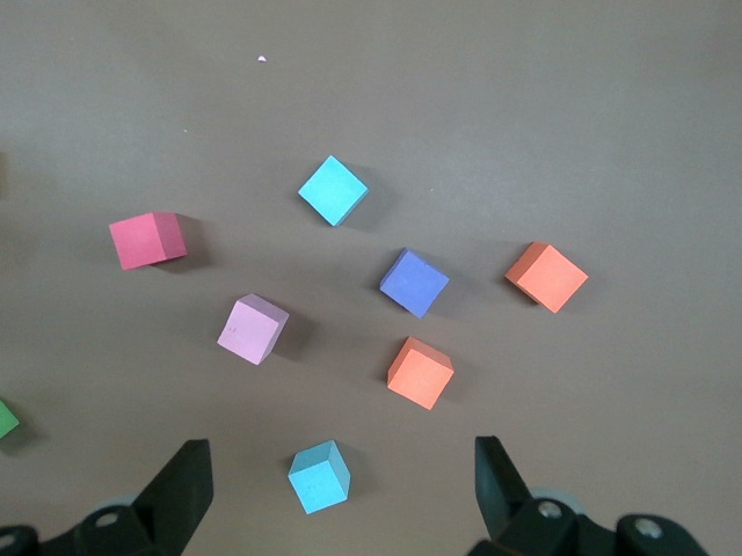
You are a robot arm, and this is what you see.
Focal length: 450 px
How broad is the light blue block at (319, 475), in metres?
0.08 metres.
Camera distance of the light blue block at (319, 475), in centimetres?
58 centimetres.
